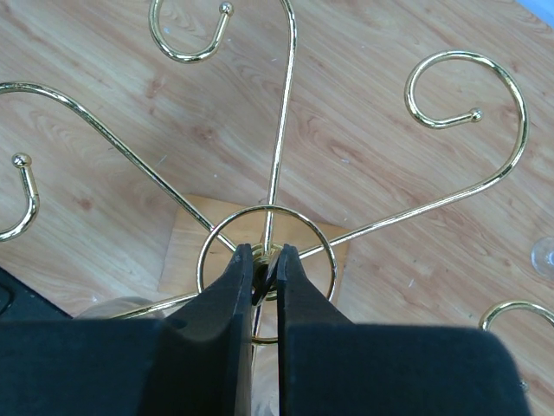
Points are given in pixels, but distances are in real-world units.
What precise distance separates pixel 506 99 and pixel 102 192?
0.560 m

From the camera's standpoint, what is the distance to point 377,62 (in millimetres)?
505

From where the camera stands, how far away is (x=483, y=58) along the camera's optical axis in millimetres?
513

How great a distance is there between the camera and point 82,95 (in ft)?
1.546

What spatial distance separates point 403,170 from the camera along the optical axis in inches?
19.43

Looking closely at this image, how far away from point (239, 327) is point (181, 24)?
0.506 metres

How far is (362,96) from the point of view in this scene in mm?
499

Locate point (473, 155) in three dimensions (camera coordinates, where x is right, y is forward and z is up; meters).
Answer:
(0.271, 0.503, 0.072)

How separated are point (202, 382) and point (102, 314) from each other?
0.454 metres

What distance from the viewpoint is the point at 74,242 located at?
45.3 cm

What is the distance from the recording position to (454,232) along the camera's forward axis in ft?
1.611

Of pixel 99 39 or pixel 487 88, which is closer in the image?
pixel 99 39

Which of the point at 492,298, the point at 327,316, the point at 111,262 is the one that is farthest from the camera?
the point at 492,298

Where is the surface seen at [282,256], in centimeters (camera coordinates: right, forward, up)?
(0.2, 12.8, -1.7)

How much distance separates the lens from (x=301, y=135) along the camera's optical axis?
48.7cm

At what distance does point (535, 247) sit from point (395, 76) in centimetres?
30.1
